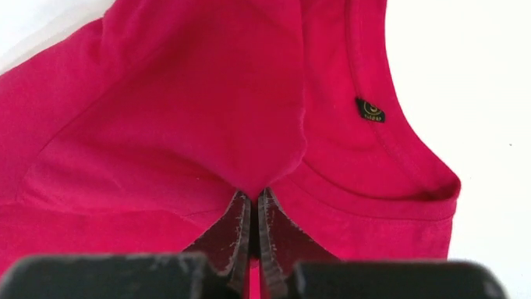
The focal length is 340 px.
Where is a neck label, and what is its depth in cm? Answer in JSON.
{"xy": [369, 109], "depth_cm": 22.0}
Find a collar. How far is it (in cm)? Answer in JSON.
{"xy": [396, 157], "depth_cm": 22.8}
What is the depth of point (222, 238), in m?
0.087
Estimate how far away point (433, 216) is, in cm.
23.5
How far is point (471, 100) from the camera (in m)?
0.225
